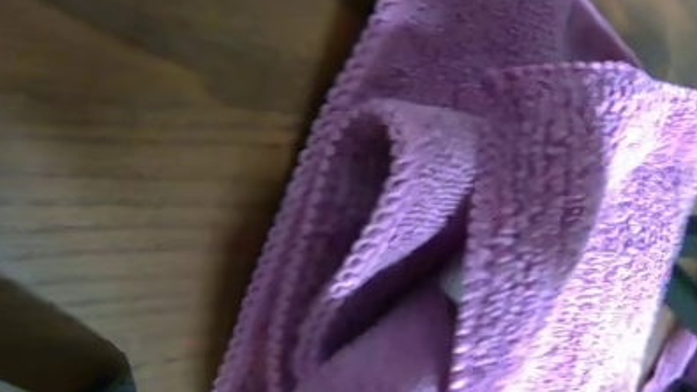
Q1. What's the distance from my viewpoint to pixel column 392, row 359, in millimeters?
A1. I'd say 95 millimeters.

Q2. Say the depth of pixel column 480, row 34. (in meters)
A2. About 0.11 meters.

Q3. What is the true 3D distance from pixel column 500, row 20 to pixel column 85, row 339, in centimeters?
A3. roughly 9 centimeters

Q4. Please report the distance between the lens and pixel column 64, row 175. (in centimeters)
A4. 8 centimeters, roughly.

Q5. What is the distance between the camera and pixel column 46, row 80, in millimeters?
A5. I'd estimate 74 millimeters.

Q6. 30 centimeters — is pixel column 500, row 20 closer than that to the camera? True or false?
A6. True.

